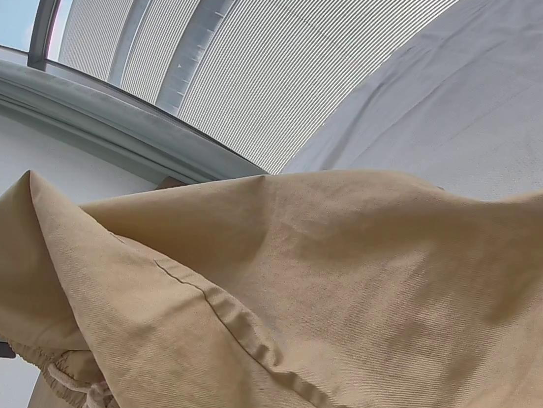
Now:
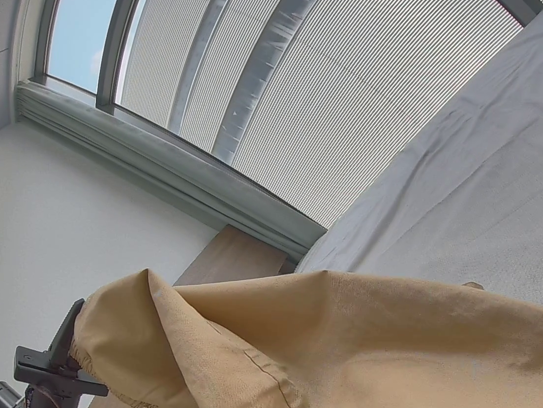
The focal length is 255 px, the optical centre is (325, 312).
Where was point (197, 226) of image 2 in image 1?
[135, 181]
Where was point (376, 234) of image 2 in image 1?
[325, 168]
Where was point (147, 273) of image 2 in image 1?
[28, 176]
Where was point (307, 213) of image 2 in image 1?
[256, 161]
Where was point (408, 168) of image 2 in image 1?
[362, 103]
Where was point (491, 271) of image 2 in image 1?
[456, 176]
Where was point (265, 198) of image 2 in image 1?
[208, 146]
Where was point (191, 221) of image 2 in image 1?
[129, 177]
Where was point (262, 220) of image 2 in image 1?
[206, 169]
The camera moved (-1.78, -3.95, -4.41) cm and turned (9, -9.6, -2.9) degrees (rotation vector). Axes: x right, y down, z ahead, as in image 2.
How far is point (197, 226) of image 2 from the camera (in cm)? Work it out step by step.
Match in image 1: (135, 181)
Lens distortion: too large to triangulate
Depth ≈ 133.6 cm
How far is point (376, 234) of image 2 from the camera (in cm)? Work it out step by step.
Match in image 1: (325, 168)
Lens distortion: too large to triangulate
Depth ≈ 57.7 cm
